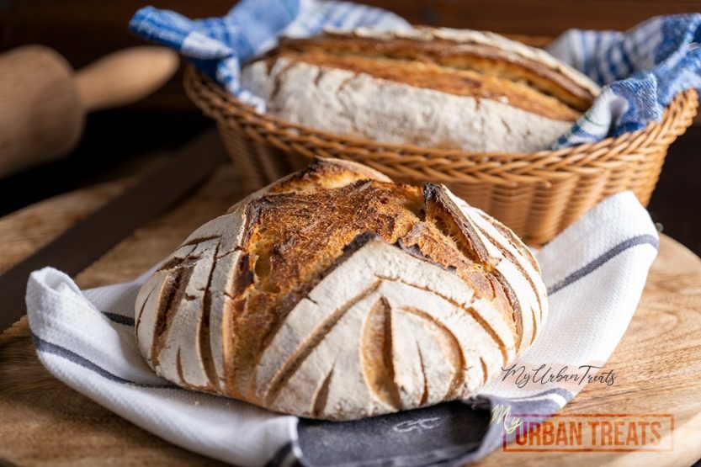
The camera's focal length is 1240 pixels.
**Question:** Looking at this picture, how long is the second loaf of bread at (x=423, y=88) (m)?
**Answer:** 0.26

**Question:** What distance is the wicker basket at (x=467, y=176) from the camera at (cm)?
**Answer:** 83

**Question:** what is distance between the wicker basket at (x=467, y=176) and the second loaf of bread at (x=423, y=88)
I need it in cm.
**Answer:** 9

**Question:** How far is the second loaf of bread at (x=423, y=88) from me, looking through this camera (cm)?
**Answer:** 88

